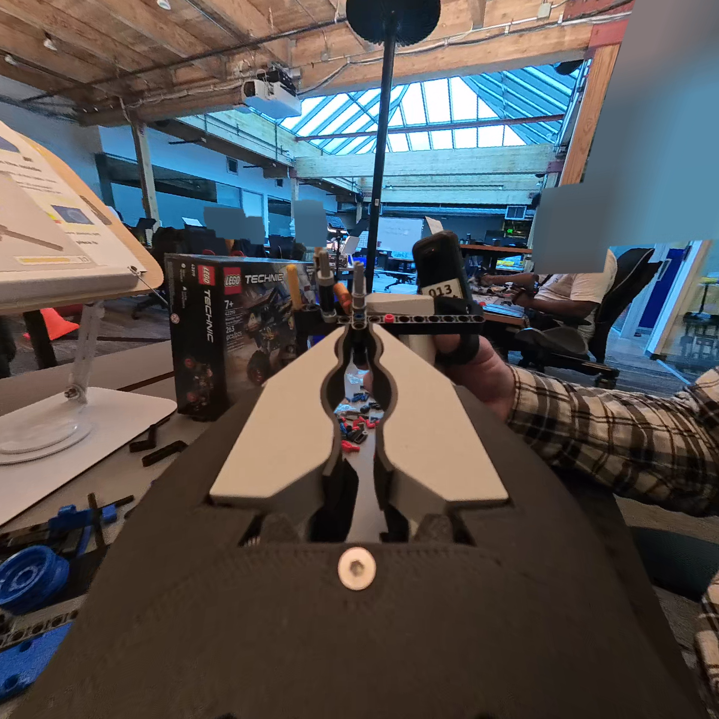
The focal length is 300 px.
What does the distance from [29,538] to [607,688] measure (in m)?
0.33

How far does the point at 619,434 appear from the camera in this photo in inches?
11.06

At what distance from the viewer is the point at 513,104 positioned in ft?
15.29

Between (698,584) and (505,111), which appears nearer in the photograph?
(698,584)

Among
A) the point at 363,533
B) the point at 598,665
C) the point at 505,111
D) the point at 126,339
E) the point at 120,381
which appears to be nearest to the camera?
the point at 598,665

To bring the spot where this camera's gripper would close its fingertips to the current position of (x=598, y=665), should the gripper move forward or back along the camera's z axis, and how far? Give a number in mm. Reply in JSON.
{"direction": "back", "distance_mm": 112}

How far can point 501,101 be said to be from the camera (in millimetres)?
4693

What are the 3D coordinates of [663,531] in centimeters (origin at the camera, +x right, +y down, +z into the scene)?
(37.8, 21.4, 37.5)

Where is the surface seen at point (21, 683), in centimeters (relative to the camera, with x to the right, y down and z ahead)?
(-16.6, 15.9, 14.8)

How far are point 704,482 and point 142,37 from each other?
665.0 centimetres

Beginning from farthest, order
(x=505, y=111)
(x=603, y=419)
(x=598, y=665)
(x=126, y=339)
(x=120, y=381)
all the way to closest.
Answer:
(x=505, y=111) > (x=126, y=339) > (x=120, y=381) > (x=603, y=419) > (x=598, y=665)

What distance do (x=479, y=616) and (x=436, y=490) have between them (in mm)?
23

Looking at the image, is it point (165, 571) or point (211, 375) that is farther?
point (211, 375)

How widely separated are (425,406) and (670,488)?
1.103 ft

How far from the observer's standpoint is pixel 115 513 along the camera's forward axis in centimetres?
24.1

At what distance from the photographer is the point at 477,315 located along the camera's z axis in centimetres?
17.1

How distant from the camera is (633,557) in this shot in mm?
226

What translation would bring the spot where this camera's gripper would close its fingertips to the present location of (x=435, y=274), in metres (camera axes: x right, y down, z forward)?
(0.075, -0.069, 0.148)

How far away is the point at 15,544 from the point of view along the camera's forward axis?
20.6 centimetres

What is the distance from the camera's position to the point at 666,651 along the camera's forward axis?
172mm

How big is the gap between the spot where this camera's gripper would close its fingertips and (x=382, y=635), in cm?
12.2

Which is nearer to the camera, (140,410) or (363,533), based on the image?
(363,533)

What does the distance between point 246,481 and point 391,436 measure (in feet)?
0.12

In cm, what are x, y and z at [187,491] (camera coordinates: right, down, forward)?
(-3.7, 2.8, 6.5)

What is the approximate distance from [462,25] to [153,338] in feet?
14.89

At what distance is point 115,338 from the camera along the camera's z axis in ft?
8.77

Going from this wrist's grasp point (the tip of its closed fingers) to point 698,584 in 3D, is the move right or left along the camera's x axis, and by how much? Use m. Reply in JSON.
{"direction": "right", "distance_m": 0.358}
